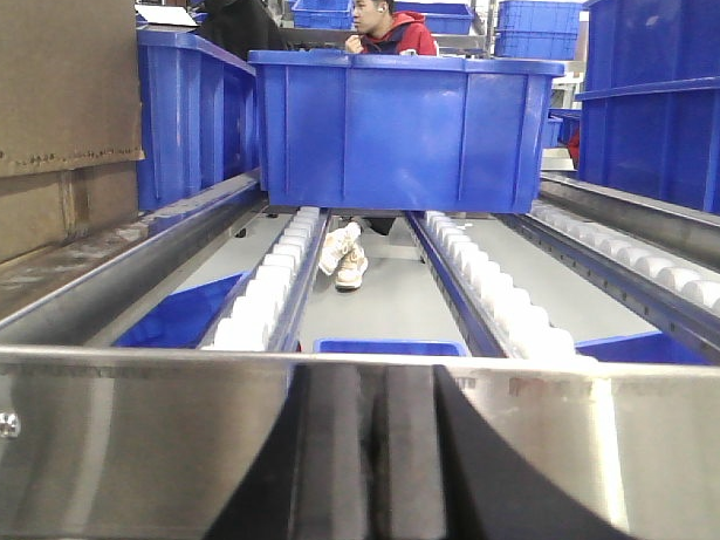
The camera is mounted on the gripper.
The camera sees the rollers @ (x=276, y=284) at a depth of 38.3 cm.
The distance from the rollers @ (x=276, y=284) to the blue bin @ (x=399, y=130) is 34.1 cm.
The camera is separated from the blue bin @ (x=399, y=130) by 66.1 cm.
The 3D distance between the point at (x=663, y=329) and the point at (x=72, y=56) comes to 46.8 cm.
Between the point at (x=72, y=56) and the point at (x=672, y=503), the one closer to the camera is the point at (x=672, y=503).
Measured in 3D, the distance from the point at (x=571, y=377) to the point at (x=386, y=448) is 12.9 cm.
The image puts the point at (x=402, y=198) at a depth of 67.9 cm.
